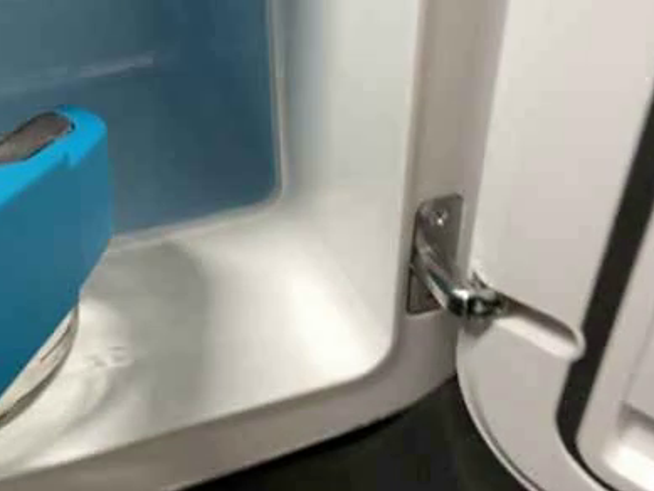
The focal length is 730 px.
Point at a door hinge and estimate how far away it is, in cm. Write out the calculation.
Pixel: (437, 285)
Edges: (456, 195), (456, 315)
Apparent size = 315 - 195 = 120 px
True size ≈ 2.7 cm
Depth = focal length * true size / apparent size = 730 * 2.7 / 120 = 16.4 cm
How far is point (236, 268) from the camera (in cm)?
23.3
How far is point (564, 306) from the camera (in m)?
0.152
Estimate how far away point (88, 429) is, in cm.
18.7
